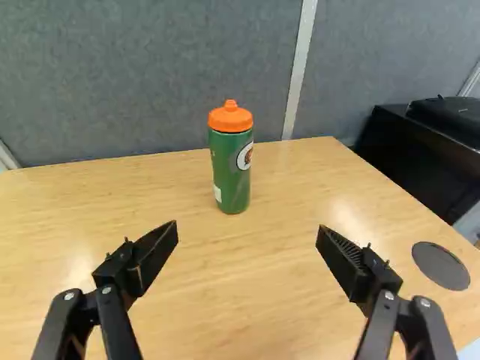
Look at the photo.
Need to know how long the green bottle is before moving on. (Unit: centimeters)

I'd put the green bottle at 21.2 centimetres.

dist the grey partition to the counter? (Unit: centimeters)

Looks like 58.0 centimetres.

will need to grip the green bottle, how wide is it
(Unit: centimeters)

6.7 centimetres, roughly.

Hey, which is nearer the camera, the grey partition or the green bottle?

The green bottle is nearer the lens.

